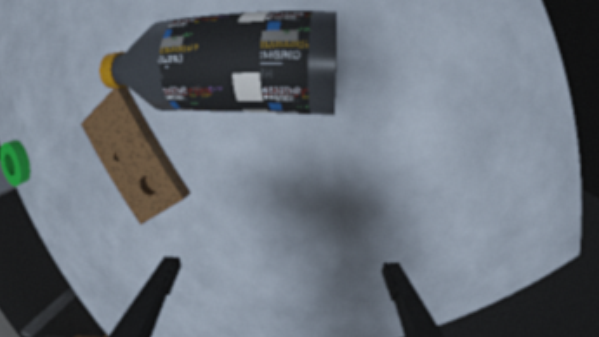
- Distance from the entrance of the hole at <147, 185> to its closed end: 11 millimeters
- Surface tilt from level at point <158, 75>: 12 deg
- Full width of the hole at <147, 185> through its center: 19 millimeters
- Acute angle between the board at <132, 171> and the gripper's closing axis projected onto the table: 57 deg
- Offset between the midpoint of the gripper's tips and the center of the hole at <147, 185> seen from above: 143 millimeters
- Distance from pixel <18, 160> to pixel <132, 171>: 214 millimeters
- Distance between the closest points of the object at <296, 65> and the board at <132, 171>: 13 millimeters
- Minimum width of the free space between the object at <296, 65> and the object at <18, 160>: 229 millimeters
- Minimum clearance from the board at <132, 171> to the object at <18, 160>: 155 millimeters
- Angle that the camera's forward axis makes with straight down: 19 deg
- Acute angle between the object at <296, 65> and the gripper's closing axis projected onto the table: 1 deg
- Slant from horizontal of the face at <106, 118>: 0 deg
